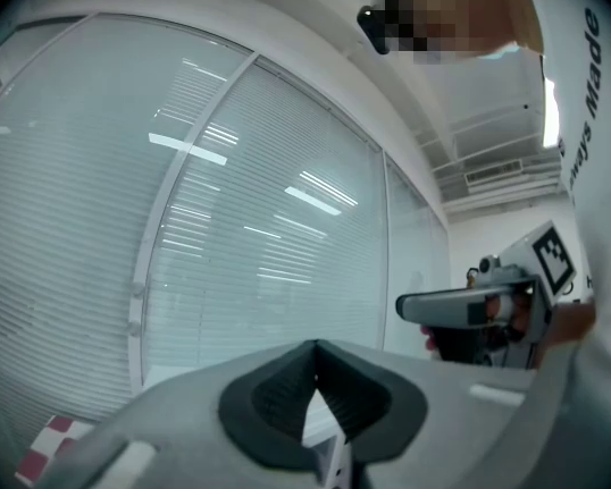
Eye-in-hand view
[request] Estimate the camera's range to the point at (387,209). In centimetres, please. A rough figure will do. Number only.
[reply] 123
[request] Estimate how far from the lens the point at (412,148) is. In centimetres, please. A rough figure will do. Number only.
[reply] 209
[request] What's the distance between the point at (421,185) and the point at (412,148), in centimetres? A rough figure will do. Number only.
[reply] 63
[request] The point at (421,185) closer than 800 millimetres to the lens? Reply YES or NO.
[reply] NO
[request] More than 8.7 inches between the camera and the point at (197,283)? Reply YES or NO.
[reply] YES
